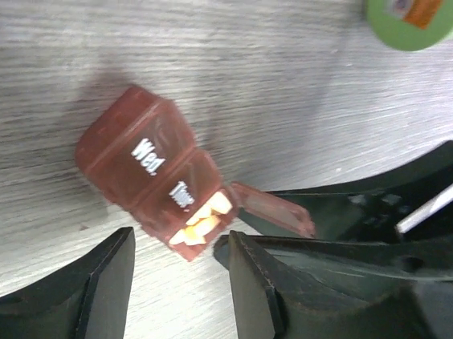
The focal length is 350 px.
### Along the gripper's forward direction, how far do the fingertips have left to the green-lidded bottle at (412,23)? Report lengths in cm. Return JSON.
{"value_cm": 9.8}

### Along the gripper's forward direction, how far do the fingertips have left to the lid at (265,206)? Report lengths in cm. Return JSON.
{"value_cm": 1.8}

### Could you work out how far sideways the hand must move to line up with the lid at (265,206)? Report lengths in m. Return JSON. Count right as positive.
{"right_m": 0.040}

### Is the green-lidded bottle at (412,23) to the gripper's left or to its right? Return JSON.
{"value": "right"}

